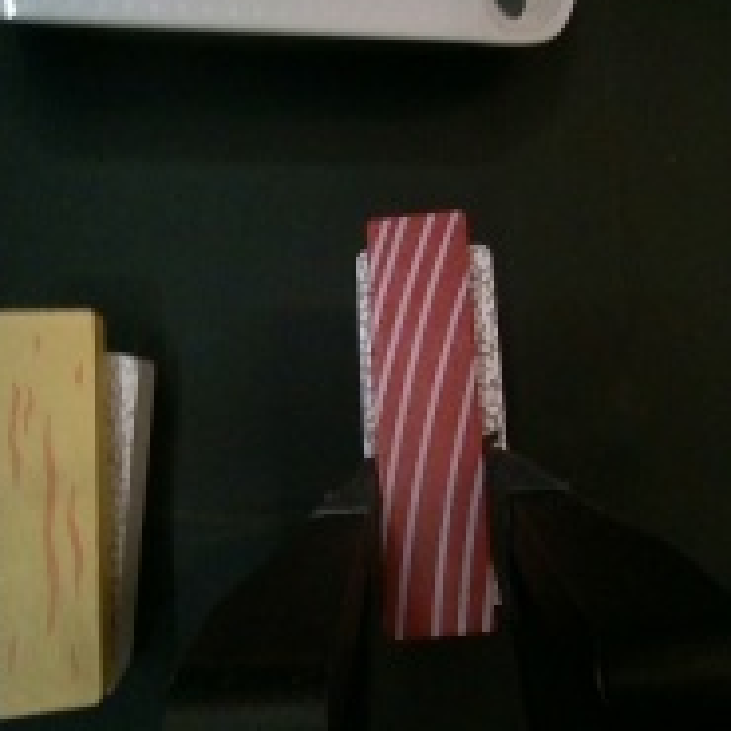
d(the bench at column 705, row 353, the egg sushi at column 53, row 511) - 22.7 centimeters
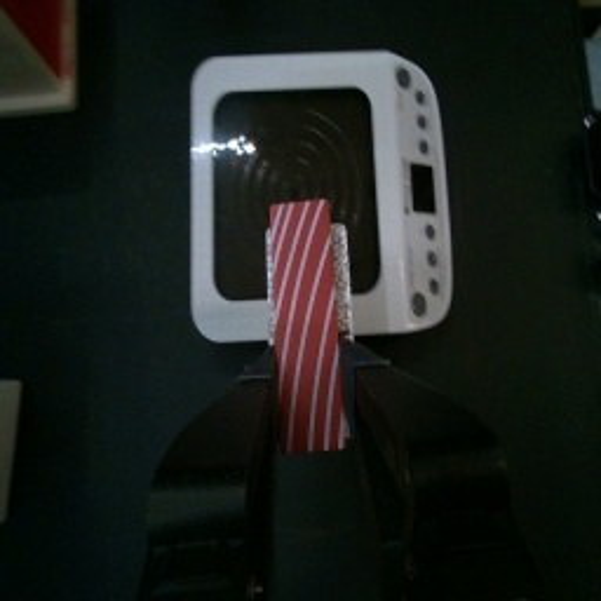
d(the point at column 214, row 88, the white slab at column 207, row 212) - 7.7 centimeters
